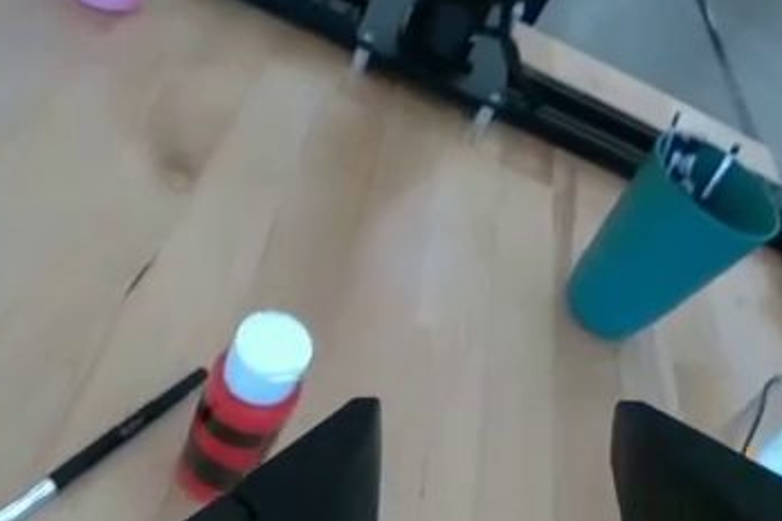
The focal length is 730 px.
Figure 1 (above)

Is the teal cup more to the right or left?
right

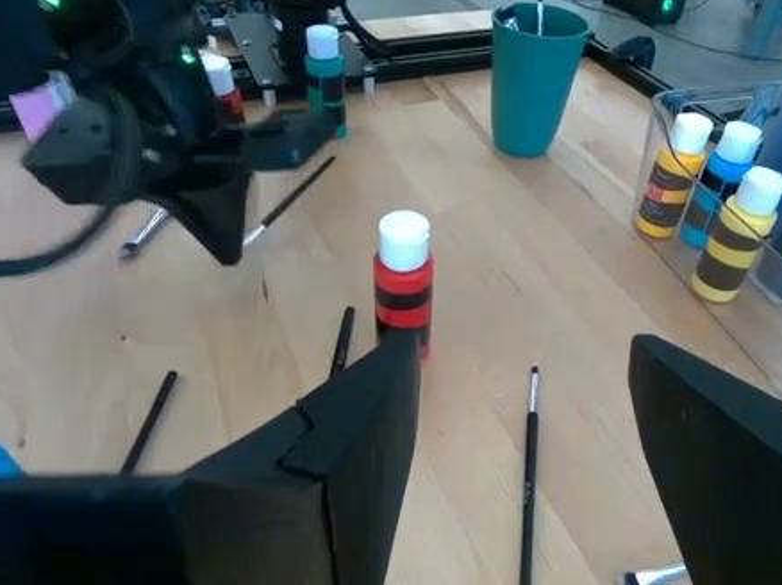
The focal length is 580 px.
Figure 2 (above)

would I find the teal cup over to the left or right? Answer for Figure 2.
right

